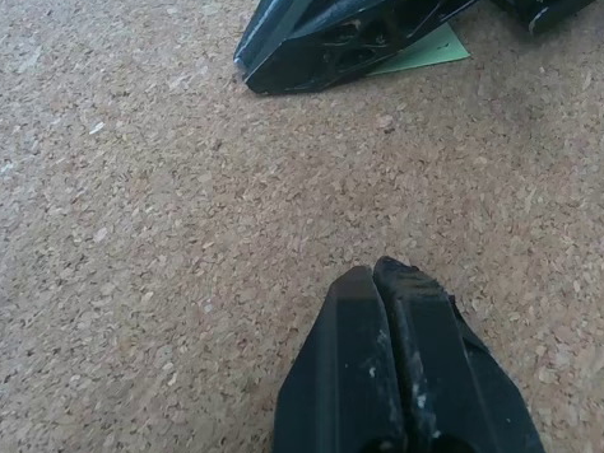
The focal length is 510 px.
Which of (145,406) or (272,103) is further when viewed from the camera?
(272,103)

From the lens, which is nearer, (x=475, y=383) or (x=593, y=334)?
(x=475, y=383)

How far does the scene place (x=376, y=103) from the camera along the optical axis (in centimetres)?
13.4

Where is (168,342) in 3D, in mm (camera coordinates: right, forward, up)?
(-27, 102, -24)

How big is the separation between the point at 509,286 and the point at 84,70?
133 mm

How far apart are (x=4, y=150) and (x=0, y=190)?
0.014 metres

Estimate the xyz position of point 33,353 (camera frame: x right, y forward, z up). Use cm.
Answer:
(-5.4, 10.4, -2.6)

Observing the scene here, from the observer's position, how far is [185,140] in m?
0.133

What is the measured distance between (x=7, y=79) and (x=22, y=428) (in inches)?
4.22

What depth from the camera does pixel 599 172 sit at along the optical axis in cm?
11.4

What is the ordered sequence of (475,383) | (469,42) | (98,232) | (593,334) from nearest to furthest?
(475,383)
(593,334)
(98,232)
(469,42)

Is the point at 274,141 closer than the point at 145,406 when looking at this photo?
No

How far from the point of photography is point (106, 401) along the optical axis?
97mm

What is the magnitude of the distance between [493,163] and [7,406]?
0.116 meters

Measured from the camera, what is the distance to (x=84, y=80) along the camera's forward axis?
151mm

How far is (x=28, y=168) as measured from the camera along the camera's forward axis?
133mm

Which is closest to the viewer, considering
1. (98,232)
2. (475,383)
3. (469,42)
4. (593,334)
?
(475,383)

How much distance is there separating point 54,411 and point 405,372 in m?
0.071

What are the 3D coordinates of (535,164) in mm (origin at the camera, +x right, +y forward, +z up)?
(56, 118, 15)

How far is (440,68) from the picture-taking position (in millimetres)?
139

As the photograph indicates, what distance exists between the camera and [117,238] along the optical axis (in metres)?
0.118

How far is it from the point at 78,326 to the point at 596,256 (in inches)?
4.34

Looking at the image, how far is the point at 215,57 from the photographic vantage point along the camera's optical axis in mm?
151
